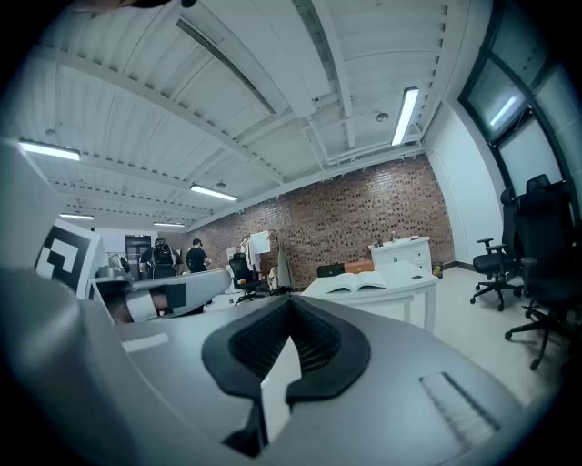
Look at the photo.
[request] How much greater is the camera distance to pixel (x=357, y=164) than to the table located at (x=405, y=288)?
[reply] 2.00 metres.
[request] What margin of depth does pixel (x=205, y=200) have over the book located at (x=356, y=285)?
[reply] 3.13 metres.
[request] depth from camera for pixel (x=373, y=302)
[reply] 0.61 metres.
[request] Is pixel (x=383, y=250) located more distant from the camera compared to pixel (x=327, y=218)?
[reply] No.
